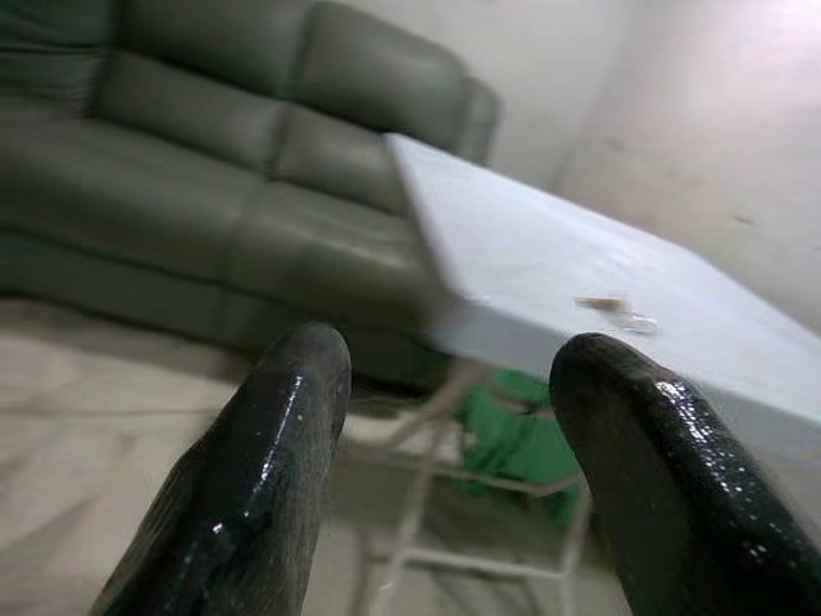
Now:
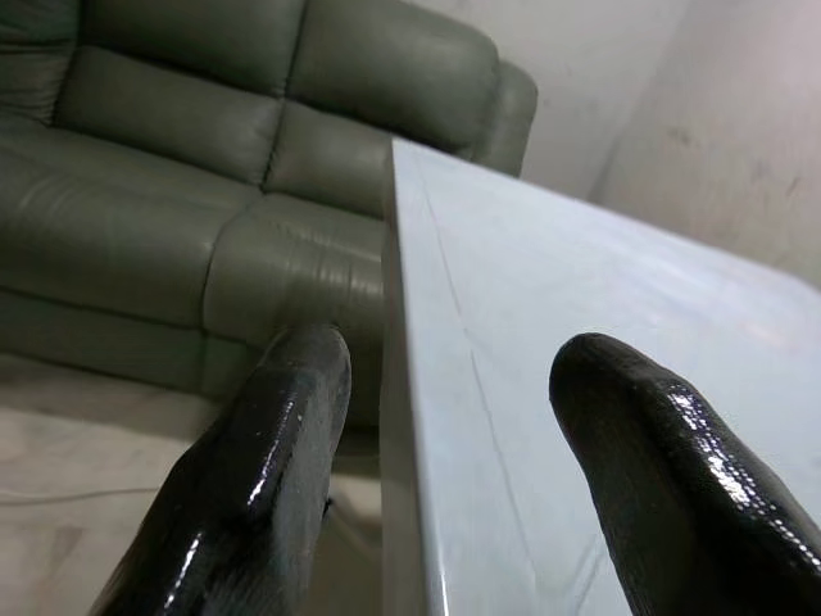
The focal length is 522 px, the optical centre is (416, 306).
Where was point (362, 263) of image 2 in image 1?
[357, 236]
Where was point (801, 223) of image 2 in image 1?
[700, 213]
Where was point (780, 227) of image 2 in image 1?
[686, 217]
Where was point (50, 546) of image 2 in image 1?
[110, 448]
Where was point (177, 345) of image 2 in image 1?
[205, 299]
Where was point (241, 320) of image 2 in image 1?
[261, 276]
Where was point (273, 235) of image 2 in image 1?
[286, 210]
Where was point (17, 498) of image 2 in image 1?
[80, 413]
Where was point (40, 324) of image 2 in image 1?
[91, 277]
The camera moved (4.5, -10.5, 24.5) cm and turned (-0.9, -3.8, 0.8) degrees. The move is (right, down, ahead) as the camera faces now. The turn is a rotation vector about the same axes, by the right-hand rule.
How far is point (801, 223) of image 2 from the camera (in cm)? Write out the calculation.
In image 1: (700, 213)
Lens distortion: small
Without the rotation = (700, 213) rotated by (0.9, 3.8, -0.8) degrees = (746, 196)
Shift in x = 746 - 801 = -55 px
Pixels from centre = 746 - 416 = 330 px
Depth = (focal length × move right - pixels from centre × move ahead) / shift = (522 × 4.5 - 330 × 24.5) / (-55) = (2349 - 8085) / (-55) = -5736 / (-55) = 104.3 cm
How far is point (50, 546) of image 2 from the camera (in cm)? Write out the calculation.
In image 1: (110, 448)
Lens distortion: small
Without the rotation = (110, 448) rotated by (0.9, 3.8, -0.8) degrees = (158, 438)
Shift in x = 158 - 50 = 108 px
Pixels from centre = 158 - 416 = -258 px
Depth = (focal length × move right - pixels from centre × move ahead) / shift = (522 × 4.5 - (-258) × 24.5) / 108 = (2349 - (-6321)) / 108 = 8670 / 108 = 80.3 cm
